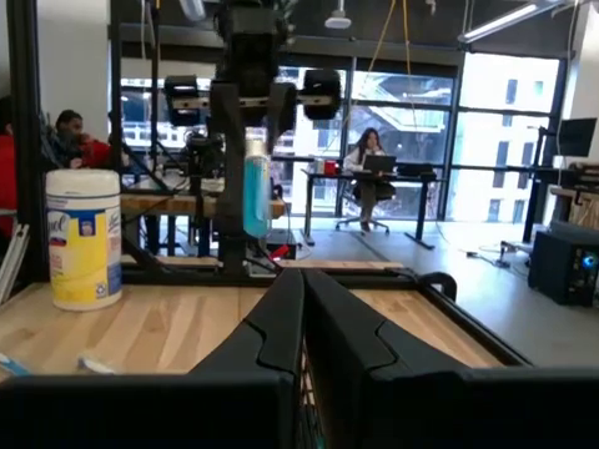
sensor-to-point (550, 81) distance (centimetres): 486.6
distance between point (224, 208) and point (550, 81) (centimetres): 538.4
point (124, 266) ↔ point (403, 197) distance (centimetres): 445.0
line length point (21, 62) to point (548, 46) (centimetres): 551.1
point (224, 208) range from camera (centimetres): 73.6
